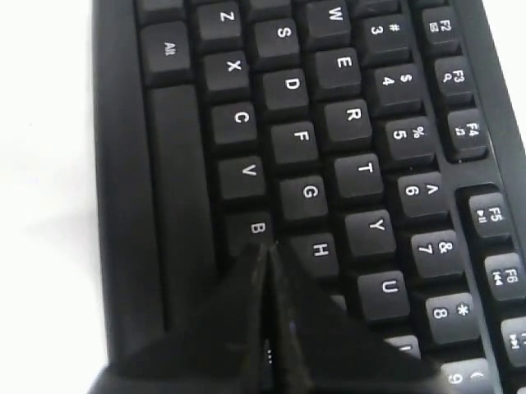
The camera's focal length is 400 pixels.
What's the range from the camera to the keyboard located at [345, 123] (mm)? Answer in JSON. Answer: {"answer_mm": 136}
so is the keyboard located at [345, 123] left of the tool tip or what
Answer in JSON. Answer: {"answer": false}
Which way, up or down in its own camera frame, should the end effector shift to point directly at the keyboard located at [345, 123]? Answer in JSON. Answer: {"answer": "up"}
